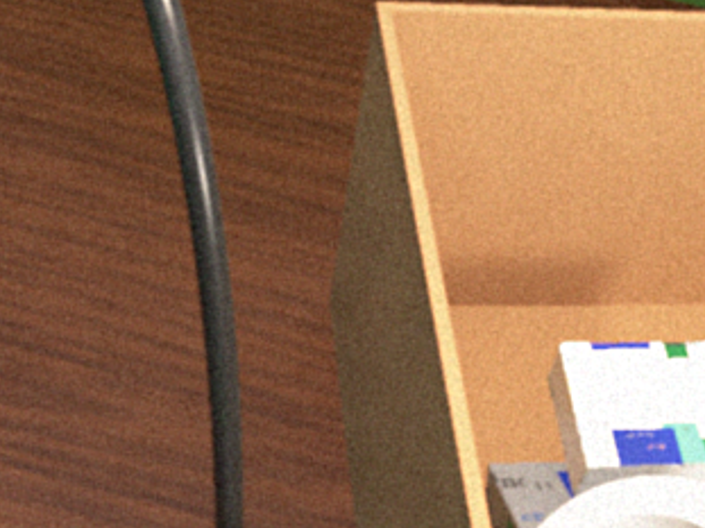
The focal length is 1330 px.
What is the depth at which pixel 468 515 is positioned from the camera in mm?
451

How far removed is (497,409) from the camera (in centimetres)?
75.3

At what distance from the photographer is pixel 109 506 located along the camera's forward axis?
2.246ft

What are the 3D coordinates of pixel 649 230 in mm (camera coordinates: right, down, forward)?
(172, -20, 769)

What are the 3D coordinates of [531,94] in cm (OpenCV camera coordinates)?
(9.2, -8.7, 68.1)

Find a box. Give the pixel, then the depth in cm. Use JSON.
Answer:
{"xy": [656, 413], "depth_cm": 61.6}

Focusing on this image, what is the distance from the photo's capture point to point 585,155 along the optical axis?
718mm

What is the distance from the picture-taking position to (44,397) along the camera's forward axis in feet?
2.381

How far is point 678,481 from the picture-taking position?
1.817 ft

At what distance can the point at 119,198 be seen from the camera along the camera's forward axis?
2.738 ft

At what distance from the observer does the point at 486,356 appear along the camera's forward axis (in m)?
0.778
